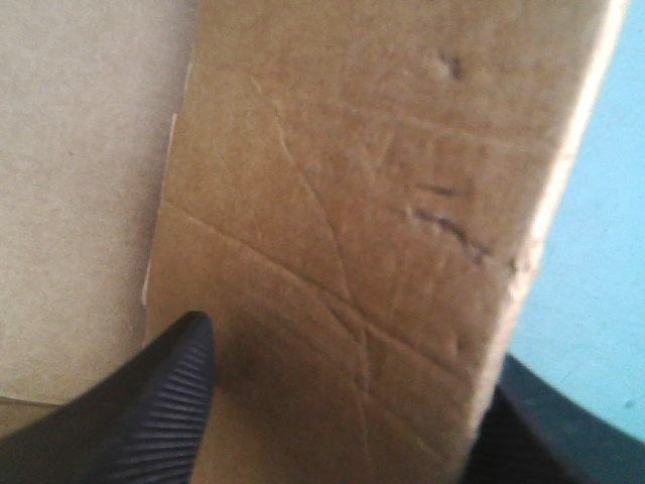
<question>Which is closest to the camera between the spot at pixel (x=385, y=353) and the spot at pixel (x=592, y=382)?</question>
<answer>The spot at pixel (x=385, y=353)</answer>
<question>Which is closest to the camera between the spot at pixel (x=116, y=309) and the spot at pixel (x=417, y=188)?</question>
<answer>The spot at pixel (x=417, y=188)</answer>
<question>Which is closest to the camera between the spot at pixel (x=335, y=174) and the spot at pixel (x=105, y=405)?</question>
<answer>The spot at pixel (x=105, y=405)</answer>
<question>In this picture, how far from the camera is the box seen at (x=383, y=202)? No need to be exact.</question>
<answer>0.09 m</answer>
